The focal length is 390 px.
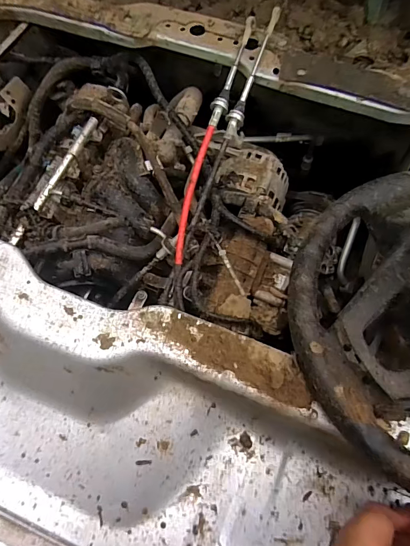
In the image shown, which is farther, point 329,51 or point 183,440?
point 329,51

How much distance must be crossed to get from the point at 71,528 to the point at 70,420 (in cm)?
11.7

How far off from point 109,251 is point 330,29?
2.037 ft

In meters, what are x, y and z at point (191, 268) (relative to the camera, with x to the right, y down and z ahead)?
(-0.019, -0.006, 0.534)

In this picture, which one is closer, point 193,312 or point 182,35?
point 193,312

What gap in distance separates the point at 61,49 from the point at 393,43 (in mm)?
668

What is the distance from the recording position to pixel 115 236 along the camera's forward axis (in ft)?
1.949

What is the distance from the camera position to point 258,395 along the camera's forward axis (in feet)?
1.293

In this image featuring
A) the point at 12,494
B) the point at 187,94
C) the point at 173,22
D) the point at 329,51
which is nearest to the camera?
the point at 12,494

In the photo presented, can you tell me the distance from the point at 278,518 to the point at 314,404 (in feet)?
0.555

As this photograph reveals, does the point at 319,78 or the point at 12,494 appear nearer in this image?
the point at 12,494

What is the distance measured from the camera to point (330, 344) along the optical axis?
1.253 feet

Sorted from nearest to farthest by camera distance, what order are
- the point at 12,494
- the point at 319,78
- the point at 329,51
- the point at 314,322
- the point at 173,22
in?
the point at 314,322 → the point at 12,494 → the point at 319,78 → the point at 173,22 → the point at 329,51

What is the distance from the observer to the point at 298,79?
57.5 centimetres

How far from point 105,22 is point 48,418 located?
0.606m

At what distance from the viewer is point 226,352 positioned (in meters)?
0.412

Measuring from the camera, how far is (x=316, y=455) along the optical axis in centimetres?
47.2

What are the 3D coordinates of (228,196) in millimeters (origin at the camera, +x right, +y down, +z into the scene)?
(37, -119, 603)

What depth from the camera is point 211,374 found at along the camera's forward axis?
408 millimetres

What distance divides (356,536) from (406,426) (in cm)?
10.9

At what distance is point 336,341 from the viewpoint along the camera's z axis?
0.384 metres

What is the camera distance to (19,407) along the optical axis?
0.485 meters

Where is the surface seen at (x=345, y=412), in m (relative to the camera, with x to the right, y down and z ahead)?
(0.126, 0.125, 0.349)
